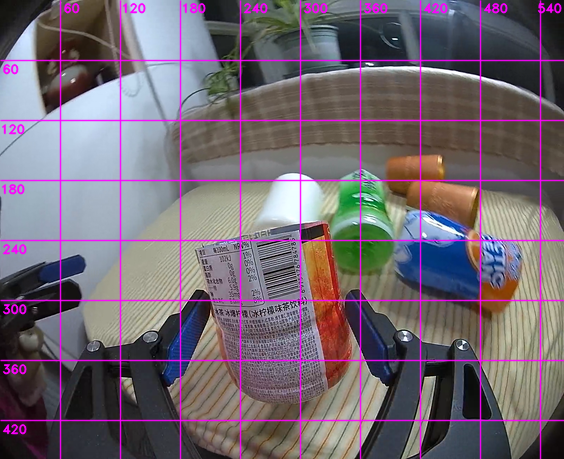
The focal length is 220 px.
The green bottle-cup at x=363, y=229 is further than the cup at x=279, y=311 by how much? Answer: 9.1 centimeters
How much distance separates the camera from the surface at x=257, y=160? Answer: 45.5 centimeters
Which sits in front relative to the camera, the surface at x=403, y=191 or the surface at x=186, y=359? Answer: The surface at x=186, y=359
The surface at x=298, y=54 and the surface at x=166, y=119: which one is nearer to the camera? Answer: The surface at x=298, y=54
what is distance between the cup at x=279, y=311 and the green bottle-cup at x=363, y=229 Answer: 12.2 centimeters
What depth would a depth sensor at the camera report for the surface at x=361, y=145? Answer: 32.8 centimeters
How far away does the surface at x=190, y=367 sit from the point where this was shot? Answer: 16.8 centimeters
